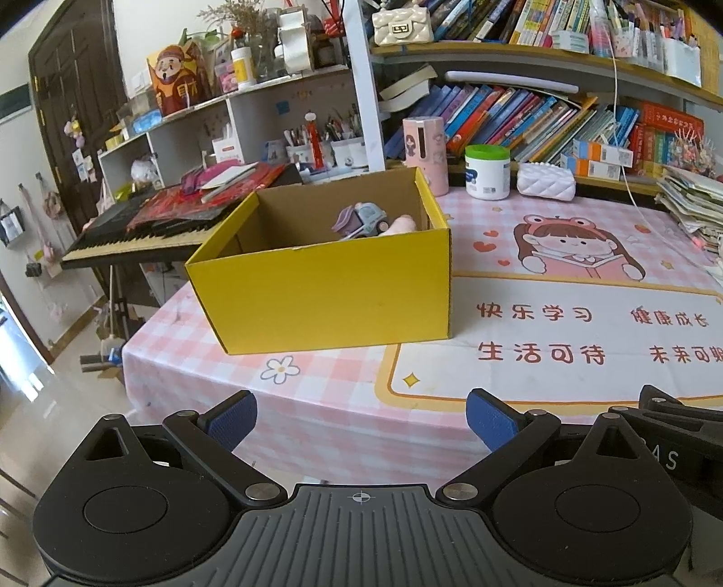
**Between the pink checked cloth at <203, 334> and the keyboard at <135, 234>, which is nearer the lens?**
The pink checked cloth sits closer.

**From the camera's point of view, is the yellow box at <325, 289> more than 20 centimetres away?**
yes

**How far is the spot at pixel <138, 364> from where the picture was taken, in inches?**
The spot at pixel <138, 364> sits about 15.2 inches away.

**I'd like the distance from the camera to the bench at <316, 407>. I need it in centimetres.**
28.9 centimetres, roughly.

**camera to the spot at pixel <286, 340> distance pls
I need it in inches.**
13.2 inches from the camera.

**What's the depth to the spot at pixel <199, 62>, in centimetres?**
Roughly 73.9 centimetres from the viewpoint.

